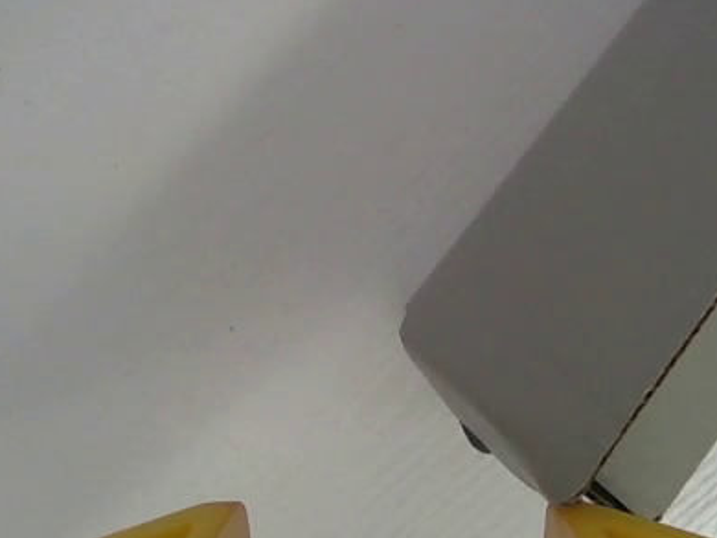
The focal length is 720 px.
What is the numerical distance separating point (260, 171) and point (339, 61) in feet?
0.14

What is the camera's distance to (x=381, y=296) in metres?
0.21

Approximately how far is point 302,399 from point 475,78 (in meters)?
0.11

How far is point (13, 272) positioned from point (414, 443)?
0.429 ft

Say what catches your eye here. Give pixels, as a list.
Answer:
- box (671, 199)

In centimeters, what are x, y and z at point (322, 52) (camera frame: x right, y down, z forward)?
(-1.1, -6.6, 21.9)

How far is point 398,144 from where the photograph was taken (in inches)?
8.50

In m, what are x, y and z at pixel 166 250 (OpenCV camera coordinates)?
(-0.057, -0.005, 0.217)

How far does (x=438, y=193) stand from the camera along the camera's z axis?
0.702 feet

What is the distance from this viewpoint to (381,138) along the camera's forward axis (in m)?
0.22

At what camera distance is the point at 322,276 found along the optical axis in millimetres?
214

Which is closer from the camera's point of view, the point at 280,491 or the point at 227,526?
the point at 227,526

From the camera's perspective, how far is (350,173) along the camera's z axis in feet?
0.71

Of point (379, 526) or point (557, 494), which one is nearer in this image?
point (557, 494)

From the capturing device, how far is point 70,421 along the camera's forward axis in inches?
8.43

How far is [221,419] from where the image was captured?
0.695 ft

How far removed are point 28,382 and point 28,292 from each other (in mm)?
27
